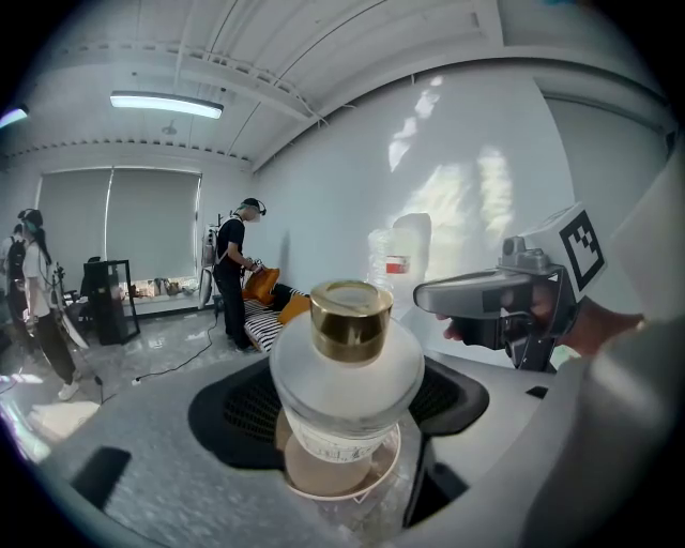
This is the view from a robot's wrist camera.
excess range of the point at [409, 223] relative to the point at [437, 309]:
94 centimetres
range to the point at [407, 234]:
89 centimetres
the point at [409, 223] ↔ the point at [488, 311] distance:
110 centimetres
